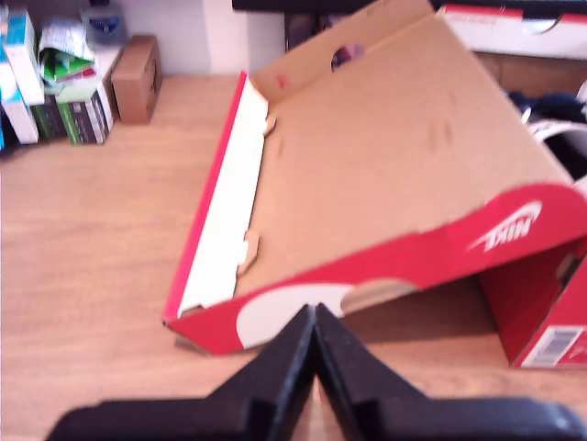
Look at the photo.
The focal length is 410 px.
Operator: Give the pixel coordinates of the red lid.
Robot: 385,174
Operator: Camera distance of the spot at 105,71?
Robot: 45.3 centimetres
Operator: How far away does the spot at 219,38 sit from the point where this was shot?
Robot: 57.0 centimetres
